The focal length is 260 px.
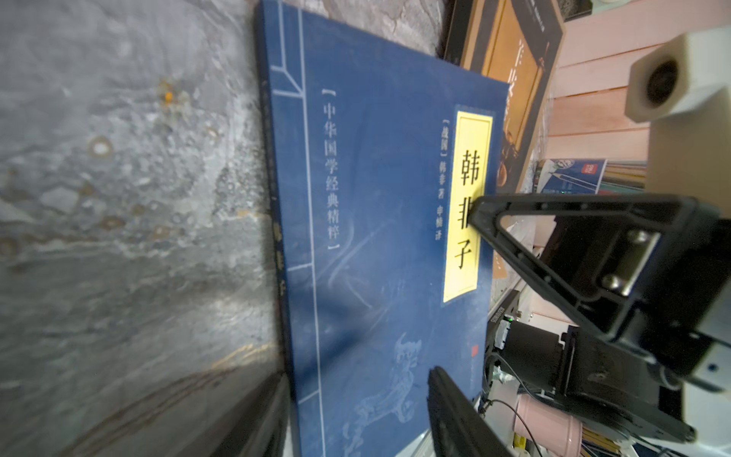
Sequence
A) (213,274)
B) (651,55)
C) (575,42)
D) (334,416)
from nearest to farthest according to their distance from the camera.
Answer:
(213,274) < (334,416) < (651,55) < (575,42)

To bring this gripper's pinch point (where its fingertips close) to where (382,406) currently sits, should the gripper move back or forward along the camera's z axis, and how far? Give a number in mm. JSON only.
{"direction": "forward", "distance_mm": 23}

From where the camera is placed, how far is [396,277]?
0.11 metres

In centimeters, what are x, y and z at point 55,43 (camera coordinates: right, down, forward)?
(-5.6, -3.3, 4.7)

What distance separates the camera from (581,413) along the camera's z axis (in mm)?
248

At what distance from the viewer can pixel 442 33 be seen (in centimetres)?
14.2

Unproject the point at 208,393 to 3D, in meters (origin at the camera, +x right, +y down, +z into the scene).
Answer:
(-0.045, 0.044, 0.076)

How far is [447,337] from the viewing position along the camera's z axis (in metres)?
0.15

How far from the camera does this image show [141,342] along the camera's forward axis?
0.06 meters

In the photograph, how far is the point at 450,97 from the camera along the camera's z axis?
116 millimetres

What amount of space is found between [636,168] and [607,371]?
0.25m

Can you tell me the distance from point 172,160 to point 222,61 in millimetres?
28

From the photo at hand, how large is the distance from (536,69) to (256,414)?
0.27 metres

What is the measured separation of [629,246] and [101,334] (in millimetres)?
184

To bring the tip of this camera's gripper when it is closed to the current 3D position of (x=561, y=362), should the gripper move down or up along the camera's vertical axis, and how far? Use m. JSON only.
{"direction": "down", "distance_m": 0.080}

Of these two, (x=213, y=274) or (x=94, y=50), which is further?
(x=213, y=274)

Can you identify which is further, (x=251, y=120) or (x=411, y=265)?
(x=411, y=265)

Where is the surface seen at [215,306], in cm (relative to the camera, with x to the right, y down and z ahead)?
(-4.2, 2.0, 7.4)

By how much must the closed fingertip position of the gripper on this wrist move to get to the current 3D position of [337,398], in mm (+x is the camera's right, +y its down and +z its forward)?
(-8, 10, 5)

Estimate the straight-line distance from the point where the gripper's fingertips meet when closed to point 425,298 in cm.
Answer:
5.1

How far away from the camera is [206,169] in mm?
68

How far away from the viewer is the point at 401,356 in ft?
0.40

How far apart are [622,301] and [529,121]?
15.8cm

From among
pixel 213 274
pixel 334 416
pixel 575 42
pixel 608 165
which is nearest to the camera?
pixel 213 274

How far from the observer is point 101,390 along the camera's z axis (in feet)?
0.19
